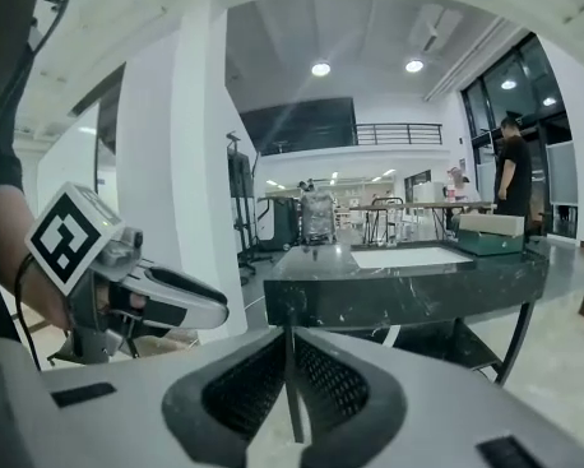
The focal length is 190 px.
The camera sees the point at [264, 89] at a depth of 16.2 ft.
From where the picture was taken, the point at [328, 110] is about 17.1 ft away.
Measured from the camera, the farther of the point at [362, 105] and the point at [144, 202] is the point at [362, 105].
From the camera's viewpoint, the farther of the point at [319, 148] and the point at [130, 185] is the point at [319, 148].
Looking through the camera, the point at [134, 186] is about 4.2 ft away.
Measured point to point, the point at [144, 202] and the point at [362, 105] are 20.6 ft apart.
